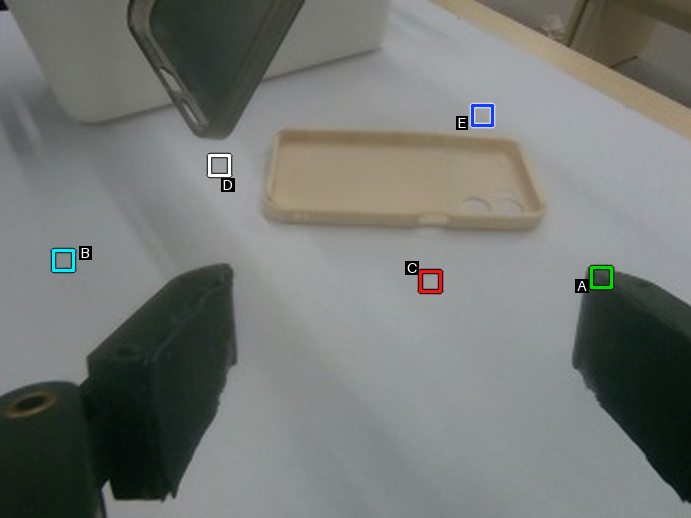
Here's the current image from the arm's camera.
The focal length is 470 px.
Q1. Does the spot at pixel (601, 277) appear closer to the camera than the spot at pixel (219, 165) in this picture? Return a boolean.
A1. true

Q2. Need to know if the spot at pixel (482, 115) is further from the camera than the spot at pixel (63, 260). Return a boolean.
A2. true

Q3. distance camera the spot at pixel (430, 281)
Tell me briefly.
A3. Looks like 24.7 centimetres.

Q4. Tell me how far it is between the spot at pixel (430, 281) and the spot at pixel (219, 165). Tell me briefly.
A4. Roughly 15.4 centimetres.

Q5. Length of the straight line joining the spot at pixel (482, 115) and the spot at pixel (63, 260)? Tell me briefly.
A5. Roughly 29.6 centimetres.

